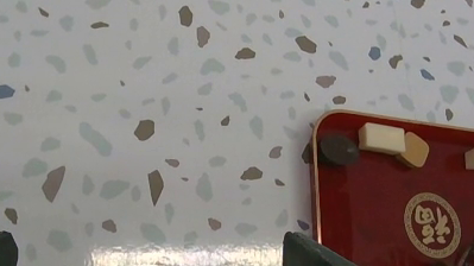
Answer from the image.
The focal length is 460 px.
[request] For alignment with the small brown chocolate seen at <337, 150>, is a rightward move of the end effector required? Yes or no?
[reply] yes
[request] Looking at this photo, what's the depth of the red tray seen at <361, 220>? A rough figure will do.
[reply] It's roughly 38 cm from the lens.
[request] To grab the red tray, do I steer left or right?
[reply] Right, no doubt.
[request] If the gripper moves 8 cm in the direction it points, is it still short of the small brown chocolate seen at <337, 150>, or not? Yes or no?
[reply] yes
